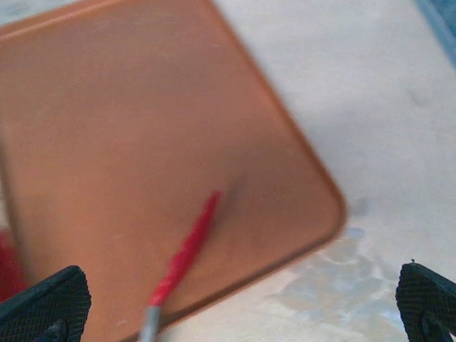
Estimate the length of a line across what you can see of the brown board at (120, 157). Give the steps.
Real span ~ 27.0 cm
Edges: (8, 214), (266, 84)
Apparent span = sqrt((266 - 8)**2 + (214 - 84)**2) = 289 px
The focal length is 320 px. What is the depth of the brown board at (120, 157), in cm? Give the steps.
Distance = focal length * real span / apparent span = 320 * 27.0 / 289 = 29.9 cm
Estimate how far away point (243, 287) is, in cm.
25.0
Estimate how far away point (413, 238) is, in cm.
26.8
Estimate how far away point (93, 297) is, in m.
0.25
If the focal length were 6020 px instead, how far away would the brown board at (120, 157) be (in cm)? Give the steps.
Distance = focal length * real span / apparent span = 6020 * 27.0 / 289 = 562.4 cm
